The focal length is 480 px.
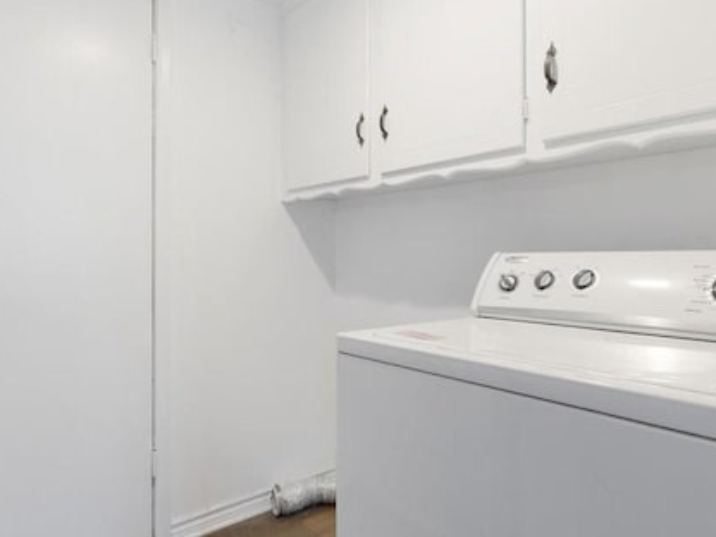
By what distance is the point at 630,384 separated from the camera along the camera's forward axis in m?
0.65

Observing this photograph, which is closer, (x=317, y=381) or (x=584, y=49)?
(x=584, y=49)

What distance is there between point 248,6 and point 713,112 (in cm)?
162

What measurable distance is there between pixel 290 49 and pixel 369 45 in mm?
497

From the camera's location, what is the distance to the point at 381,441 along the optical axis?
901mm

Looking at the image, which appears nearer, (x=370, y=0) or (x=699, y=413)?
(x=699, y=413)

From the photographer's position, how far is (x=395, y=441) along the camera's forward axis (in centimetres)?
88

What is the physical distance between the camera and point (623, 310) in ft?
3.69

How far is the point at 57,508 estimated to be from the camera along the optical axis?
1468 millimetres

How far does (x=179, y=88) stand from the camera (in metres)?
1.69

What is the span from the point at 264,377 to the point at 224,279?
456 mm

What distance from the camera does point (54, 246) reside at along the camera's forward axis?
1427 millimetres

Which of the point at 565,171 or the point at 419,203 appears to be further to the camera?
the point at 419,203

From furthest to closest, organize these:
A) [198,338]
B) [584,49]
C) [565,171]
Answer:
[198,338]
[565,171]
[584,49]

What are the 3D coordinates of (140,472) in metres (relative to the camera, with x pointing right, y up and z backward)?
(-0.78, -0.72, -1.65)

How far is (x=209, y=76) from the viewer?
5.83 ft

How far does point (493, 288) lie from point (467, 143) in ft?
1.32

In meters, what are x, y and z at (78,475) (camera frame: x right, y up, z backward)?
(-0.92, -0.68, -1.51)

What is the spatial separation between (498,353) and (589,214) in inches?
31.5

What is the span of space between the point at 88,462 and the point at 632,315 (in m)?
1.62

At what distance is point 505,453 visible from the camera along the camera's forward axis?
0.73 meters

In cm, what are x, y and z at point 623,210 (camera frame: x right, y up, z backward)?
(69, 16, -138)

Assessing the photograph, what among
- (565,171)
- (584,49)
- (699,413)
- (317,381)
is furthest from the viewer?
(317,381)
